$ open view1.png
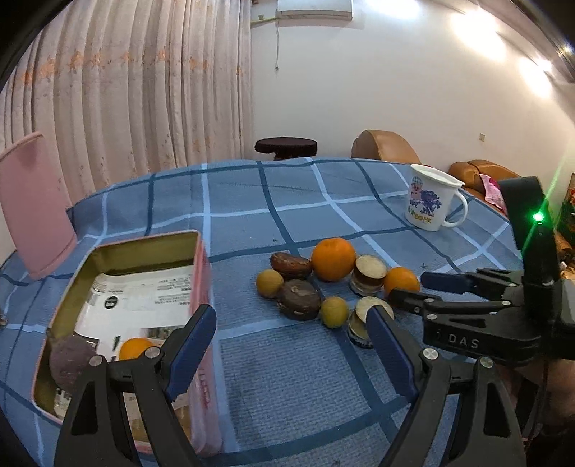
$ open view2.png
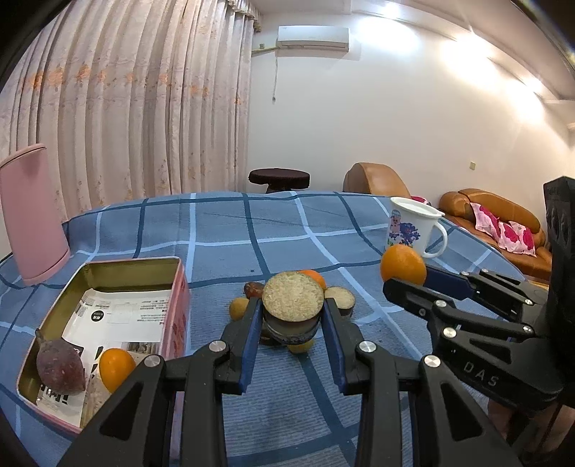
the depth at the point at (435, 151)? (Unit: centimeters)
About 198.6 centimetres.

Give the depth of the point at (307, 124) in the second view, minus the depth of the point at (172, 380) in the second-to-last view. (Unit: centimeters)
215.2 centimetres.

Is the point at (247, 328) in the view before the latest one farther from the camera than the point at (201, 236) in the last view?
No.

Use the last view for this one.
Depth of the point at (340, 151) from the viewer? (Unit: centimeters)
About 228.8 centimetres.

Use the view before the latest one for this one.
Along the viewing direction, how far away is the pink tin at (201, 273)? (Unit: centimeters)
About 17.6 centimetres.

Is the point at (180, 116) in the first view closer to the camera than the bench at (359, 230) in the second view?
No.

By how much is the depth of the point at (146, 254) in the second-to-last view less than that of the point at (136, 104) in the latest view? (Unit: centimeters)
61.1 centimetres.

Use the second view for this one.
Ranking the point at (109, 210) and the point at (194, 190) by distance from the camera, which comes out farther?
The point at (194, 190).

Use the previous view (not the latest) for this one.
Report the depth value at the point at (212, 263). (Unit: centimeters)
About 24.1 centimetres.

